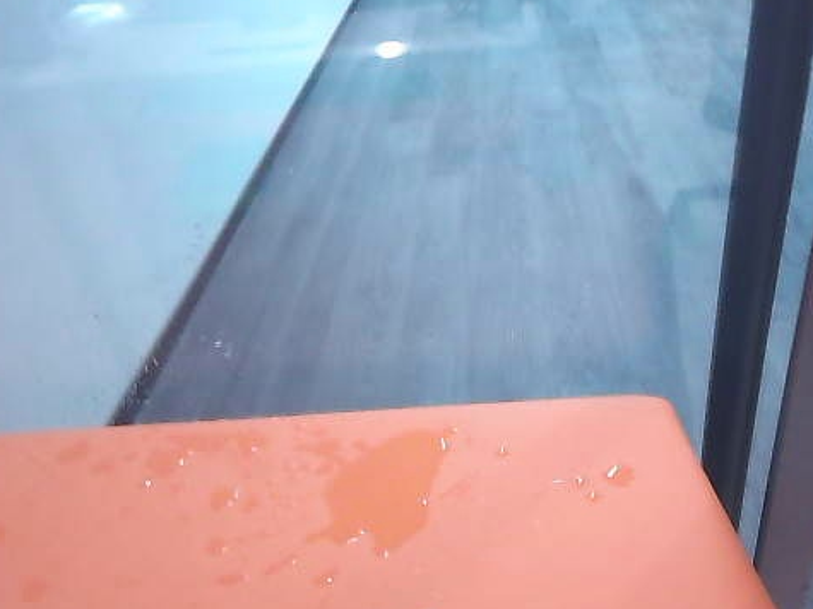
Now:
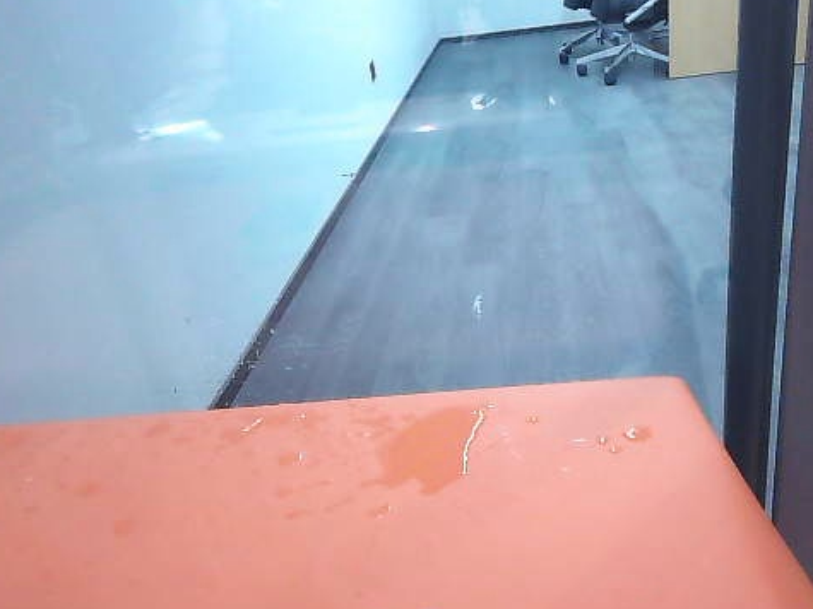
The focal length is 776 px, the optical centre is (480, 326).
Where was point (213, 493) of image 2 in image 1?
[135, 546]
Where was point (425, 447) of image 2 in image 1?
[380, 487]
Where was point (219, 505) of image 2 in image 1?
[143, 564]
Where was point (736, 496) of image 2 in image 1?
[733, 568]
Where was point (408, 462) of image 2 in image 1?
[361, 508]
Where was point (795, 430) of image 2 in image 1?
[791, 466]
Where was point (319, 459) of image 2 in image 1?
[259, 501]
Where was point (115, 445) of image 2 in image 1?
[24, 474]
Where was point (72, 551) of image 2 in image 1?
out of view
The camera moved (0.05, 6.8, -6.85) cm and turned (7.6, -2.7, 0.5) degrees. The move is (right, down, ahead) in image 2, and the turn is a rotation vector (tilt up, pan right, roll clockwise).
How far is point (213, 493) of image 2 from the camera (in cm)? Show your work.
Match in image 1: (135, 546)
Lens distortion: small
Without the rotation = (135, 546) rotated by (-7.6, 2.7, -0.5) degrees = (165, 660)
Parallax in y = 660 - 493 = 167 px
Pixels from centre = 660 - 326 = 334 px
Depth = (focal length * move down - pixels from centre * move ahead) / parallax = (776 * 6.8 - 334 * (-6.85)) / 167 = (5276.8 - (-2287.9)) / 167 = 7564.7 / 167 = 45.3 cm
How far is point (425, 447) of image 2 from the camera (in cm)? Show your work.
Match in image 1: (380, 487)
Lens distortion: small
Without the rotation = (380, 487) rotated by (-7.6, 2.7, -0.5) degrees = (416, 598)
Parallax in y = 598 - 447 = 151 px
Pixels from centre = 598 - 326 = 272 px
Depth = (focal length * move down - pixels from centre * move ahead) / parallax = (776 * 6.8 - 272 * (-6.85)) / 151 = (5276.8 - (-1863.2)) / 151 = 7140 / 151 = 47.3 cm
